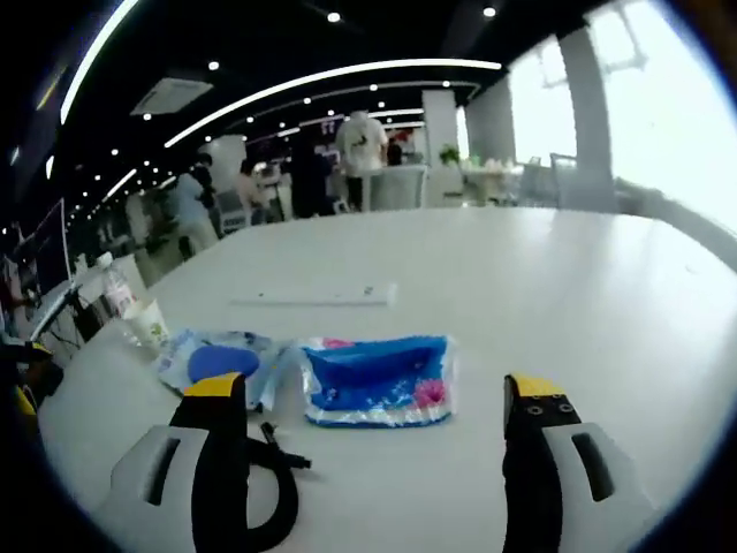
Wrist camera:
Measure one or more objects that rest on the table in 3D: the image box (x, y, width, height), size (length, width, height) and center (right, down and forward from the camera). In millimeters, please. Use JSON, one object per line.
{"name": "blue tissue pack", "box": [302, 336, 155, 91], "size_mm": [135, 60, 42], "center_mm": [8, 94, 197]}

